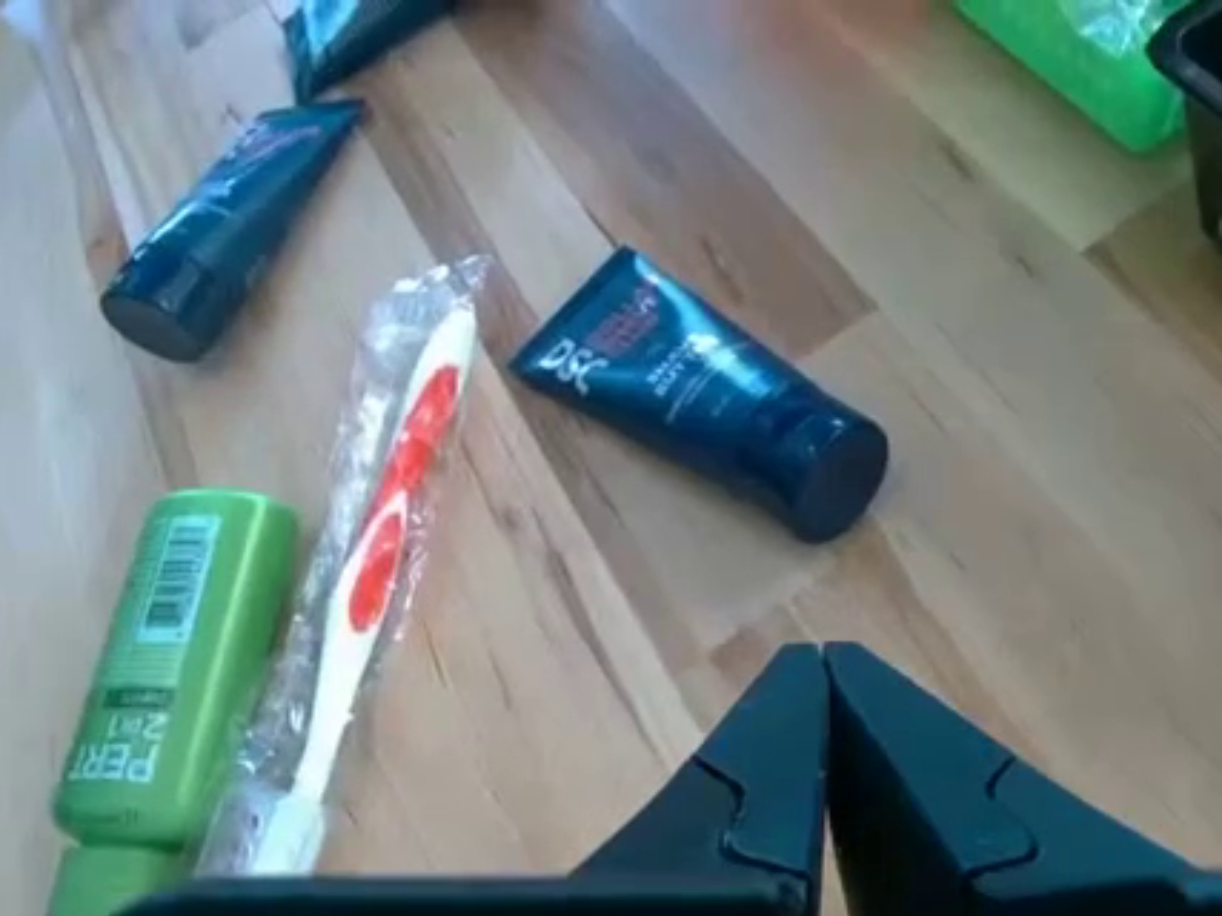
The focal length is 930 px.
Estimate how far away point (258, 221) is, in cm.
27.4
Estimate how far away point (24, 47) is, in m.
0.377
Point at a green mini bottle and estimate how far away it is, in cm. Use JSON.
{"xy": [196, 625], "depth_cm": 20.8}
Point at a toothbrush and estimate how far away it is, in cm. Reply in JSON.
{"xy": [290, 840], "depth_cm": 19.6}
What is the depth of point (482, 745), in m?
0.204
